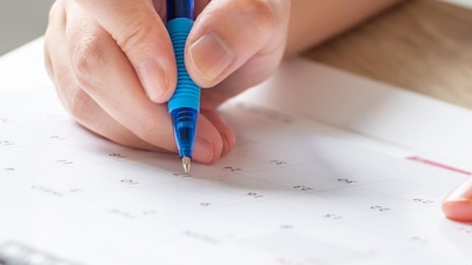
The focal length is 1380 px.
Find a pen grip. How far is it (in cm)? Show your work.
Position in the image: (184, 80)
Endpoints: (178, 18), (186, 106)
Span in the image = sqrt((186 - 178)^2 + (106 - 18)^2) = 88 px
Physical span ≈ 3.4 cm
Depth = focal length * physical span / span in the image = 1380 * 3.4 / 88 = 53.3 cm
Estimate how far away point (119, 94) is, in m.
0.54
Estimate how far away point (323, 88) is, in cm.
65.1
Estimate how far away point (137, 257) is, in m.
0.41
